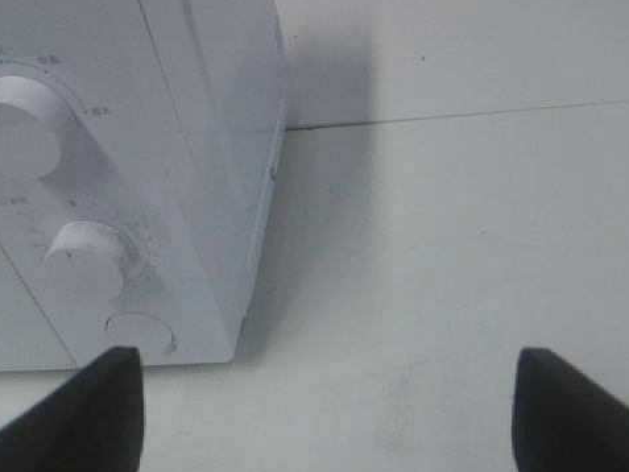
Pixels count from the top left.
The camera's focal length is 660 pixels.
<question>depth check: the spot at (x=423, y=73) beyond the spot at (x=442, y=340)? True or false?</question>
<answer>true</answer>
<question>If I'm looking through this camera, how far away is the spot at (x=578, y=264), in cm? Number only.</question>
<answer>41.4</answer>
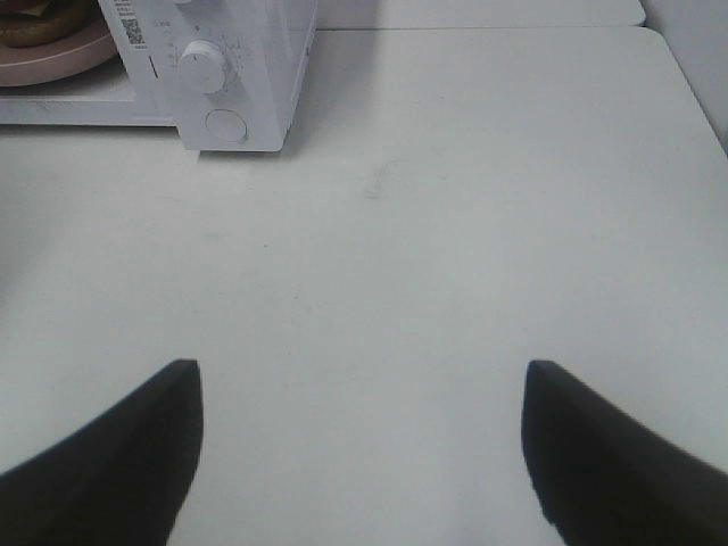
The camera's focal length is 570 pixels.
<question>depth check: the spot at (x=619, y=437) beyond the spot at (x=465, y=230)? True or false?</question>
<answer>false</answer>
<question>If I'm looking through this camera, how far away is the spot at (x=685, y=350), in cm? Number only.</question>
<answer>39.0</answer>
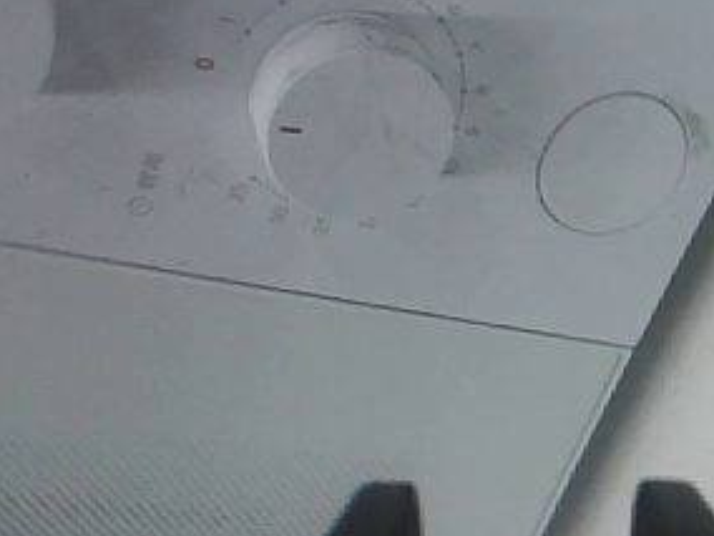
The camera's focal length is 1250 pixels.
<question>depth check: the spot at (x=152, y=514) beyond the spot at (x=167, y=179)? True or false?</question>
<answer>true</answer>
<question>If I'm looking through this camera, how far away is the spot at (x=280, y=215), in cm? Number only.</question>
<answer>26.2</answer>
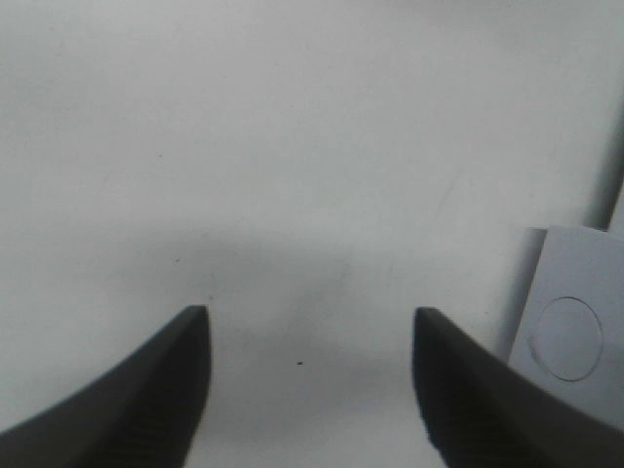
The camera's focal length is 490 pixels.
<question>depth check: the spot at (x=446, y=182) beyond the spot at (x=139, y=58)? True or false?</question>
<answer>true</answer>
<question>If I'm looking through this camera, how far away is the spot at (x=245, y=319), in cm? Number only.</question>
<answer>21.8</answer>
